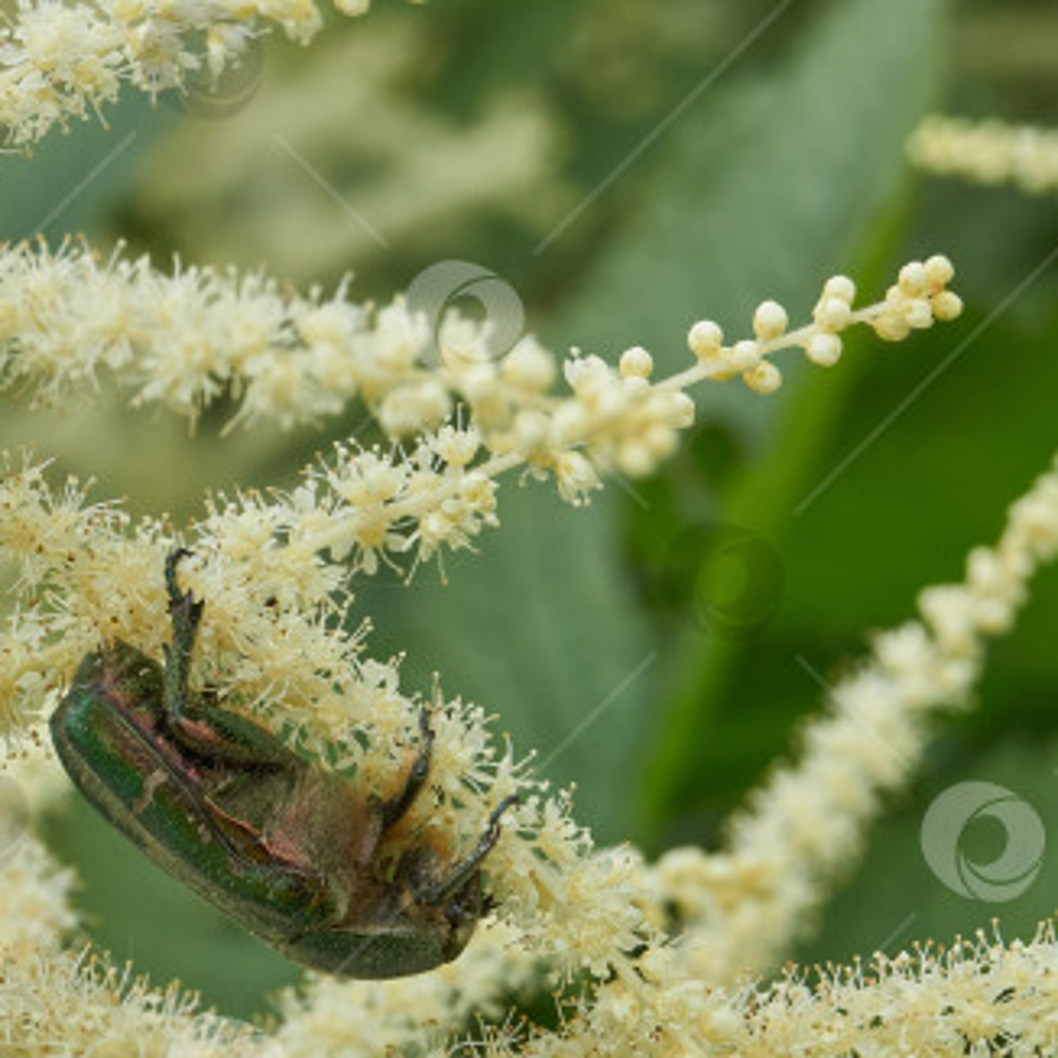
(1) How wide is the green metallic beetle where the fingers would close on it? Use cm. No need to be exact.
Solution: Roughly 1 cm.
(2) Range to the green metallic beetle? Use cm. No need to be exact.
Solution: Roughly 14 cm.
